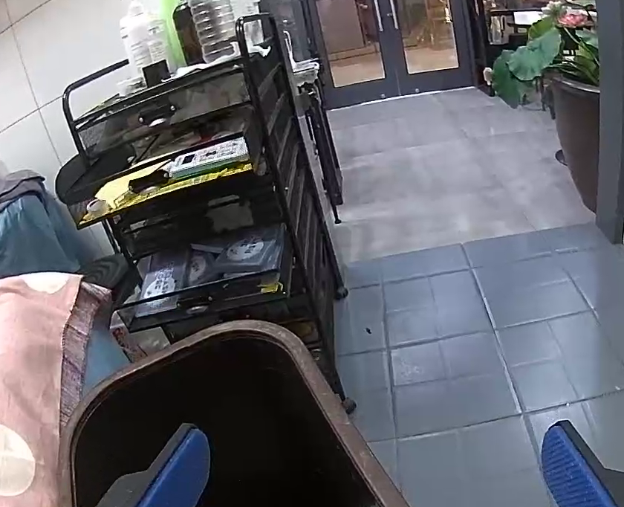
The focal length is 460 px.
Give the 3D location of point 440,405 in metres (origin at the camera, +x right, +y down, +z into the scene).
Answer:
(0.300, 0.357, 1.007)

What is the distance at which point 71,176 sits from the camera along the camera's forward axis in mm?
1143

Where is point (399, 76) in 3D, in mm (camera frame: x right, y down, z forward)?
(770, -1680, 4045)

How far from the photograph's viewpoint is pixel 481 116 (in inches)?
123.17

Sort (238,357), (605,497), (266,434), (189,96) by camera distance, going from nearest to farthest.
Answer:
(605,497), (238,357), (266,434), (189,96)

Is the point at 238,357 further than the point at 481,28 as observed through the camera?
No

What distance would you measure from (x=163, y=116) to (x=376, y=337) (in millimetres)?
847

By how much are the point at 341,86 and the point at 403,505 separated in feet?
14.181

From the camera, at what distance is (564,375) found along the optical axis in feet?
3.139

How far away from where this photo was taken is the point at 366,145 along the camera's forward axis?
10.127ft

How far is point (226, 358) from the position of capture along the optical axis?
1.196ft

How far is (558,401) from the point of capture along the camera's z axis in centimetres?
90.3

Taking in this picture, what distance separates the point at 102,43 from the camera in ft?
3.598

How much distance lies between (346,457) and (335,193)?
2158 mm

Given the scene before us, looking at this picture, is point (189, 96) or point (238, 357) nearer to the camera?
point (238, 357)

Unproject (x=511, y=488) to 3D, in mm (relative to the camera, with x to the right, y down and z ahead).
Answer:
(392, 469, 767)

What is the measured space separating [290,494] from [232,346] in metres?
0.211

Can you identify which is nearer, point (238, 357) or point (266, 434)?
point (238, 357)

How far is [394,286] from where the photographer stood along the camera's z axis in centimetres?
146.5

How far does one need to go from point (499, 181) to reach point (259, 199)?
1.720 m

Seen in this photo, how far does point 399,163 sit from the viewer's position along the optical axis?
2.673 meters

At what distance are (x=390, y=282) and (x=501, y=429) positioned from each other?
2.227 ft

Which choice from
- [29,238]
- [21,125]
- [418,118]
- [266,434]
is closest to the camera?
[266,434]
